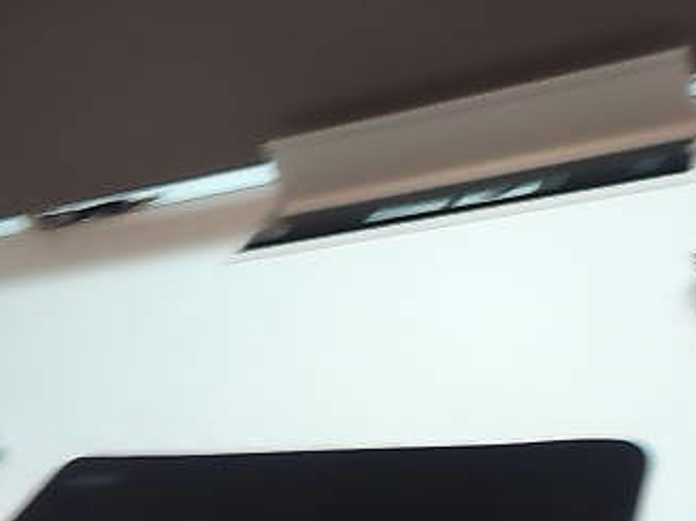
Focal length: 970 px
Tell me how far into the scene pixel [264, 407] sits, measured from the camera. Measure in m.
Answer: 0.590
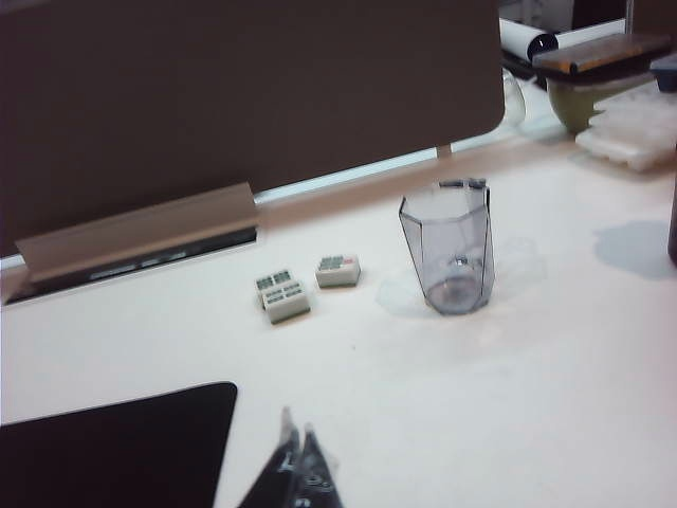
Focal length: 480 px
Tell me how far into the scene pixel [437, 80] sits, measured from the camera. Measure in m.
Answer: 0.727
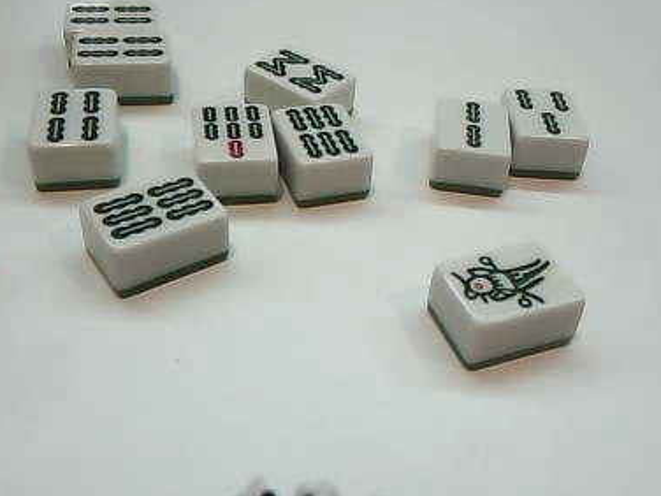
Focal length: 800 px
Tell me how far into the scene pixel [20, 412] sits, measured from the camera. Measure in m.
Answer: 0.246
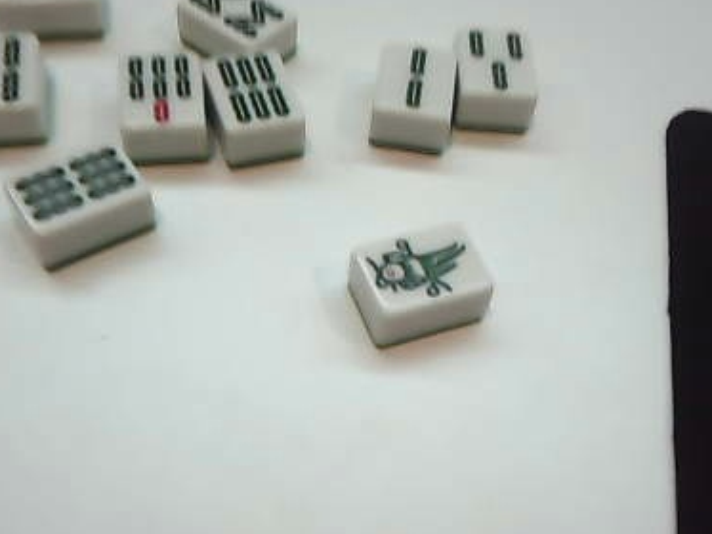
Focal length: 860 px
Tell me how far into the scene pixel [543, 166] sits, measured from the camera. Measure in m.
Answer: 0.370
